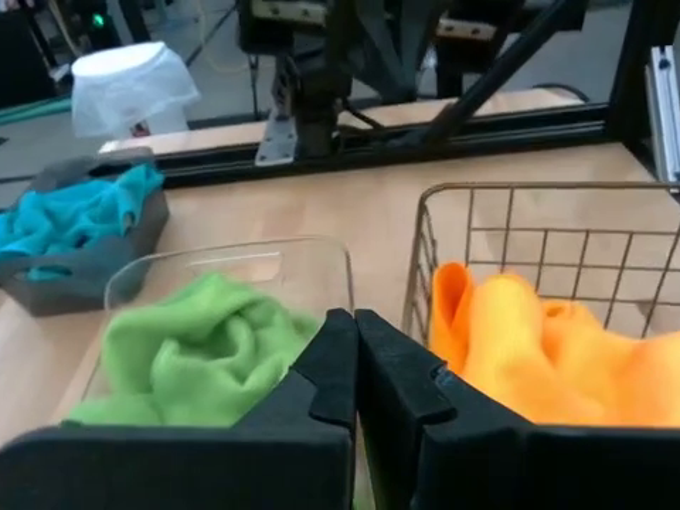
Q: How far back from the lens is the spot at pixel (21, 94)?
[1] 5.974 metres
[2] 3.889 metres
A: 2
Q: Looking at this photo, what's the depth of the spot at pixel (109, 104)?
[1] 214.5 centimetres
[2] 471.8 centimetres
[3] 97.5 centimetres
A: 1
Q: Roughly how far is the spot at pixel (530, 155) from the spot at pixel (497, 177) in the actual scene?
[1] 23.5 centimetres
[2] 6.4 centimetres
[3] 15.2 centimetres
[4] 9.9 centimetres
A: 2
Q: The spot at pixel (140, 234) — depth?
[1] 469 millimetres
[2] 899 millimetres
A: 1
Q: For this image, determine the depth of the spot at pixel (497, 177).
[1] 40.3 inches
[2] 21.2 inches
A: 2
